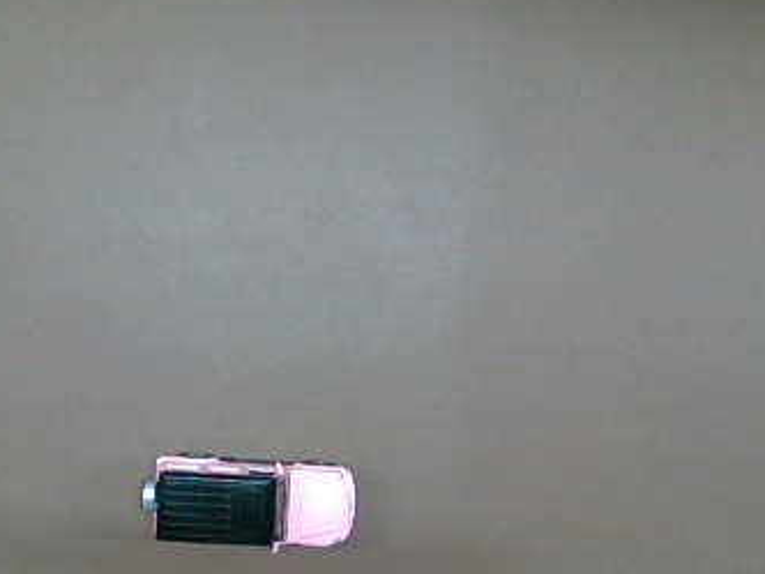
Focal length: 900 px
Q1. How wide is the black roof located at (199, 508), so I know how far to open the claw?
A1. 4.1cm

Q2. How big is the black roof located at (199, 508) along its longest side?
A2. 7.1cm

